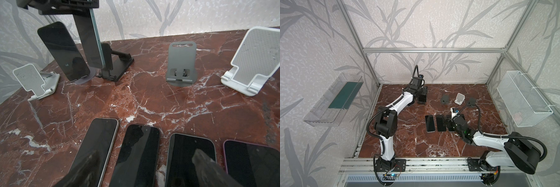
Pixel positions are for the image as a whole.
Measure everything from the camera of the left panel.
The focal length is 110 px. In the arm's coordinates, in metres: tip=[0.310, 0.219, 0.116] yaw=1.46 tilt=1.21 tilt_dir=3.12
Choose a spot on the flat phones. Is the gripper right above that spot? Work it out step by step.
Flat phones: at (139, 153)
Going straight down, the gripper lands at: (159, 172)
Offset right in the picture: about -0.033 m
Offset up in the picture: about 0.027 m
Picture right, in the arm's axes = (cos(yaw), sin(yaw)) = (cos(1.46), sin(1.46)) = (0.111, 0.994)
Picture up, in the arm's axes = (-sin(yaw), cos(yaw)) = (-0.994, 0.111)
Move = offset right * picture right + offset up * picture up = -0.033 * (0.111, 0.994) + 0.027 * (-0.994, 0.111) = (-0.031, -0.030) m
New position = tip + move = (0.310, 0.219) + (-0.031, -0.030) = (0.279, 0.189) m
Length of the move = sqrt((-0.031)^2 + (-0.030)^2) = 0.043 m
Lined up (within 0.02 m)? 0.043 >= 0.02, so no
